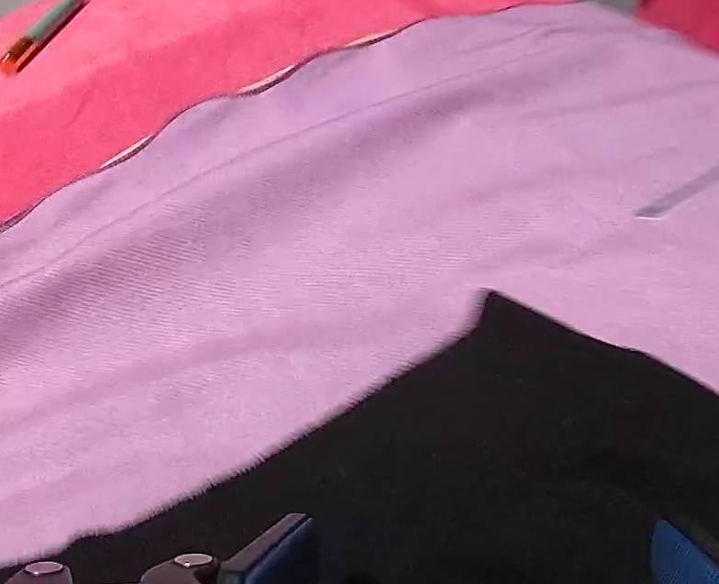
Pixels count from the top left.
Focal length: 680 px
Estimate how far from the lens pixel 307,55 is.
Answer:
34.4 cm.
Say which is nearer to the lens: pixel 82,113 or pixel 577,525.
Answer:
Pixel 577,525.
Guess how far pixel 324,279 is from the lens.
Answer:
23.9 cm.
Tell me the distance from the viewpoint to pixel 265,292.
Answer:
24.1 cm.
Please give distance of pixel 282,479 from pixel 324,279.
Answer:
8.2 cm.
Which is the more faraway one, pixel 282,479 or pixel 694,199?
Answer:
Pixel 694,199.
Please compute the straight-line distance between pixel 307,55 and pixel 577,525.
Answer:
27.9 cm.
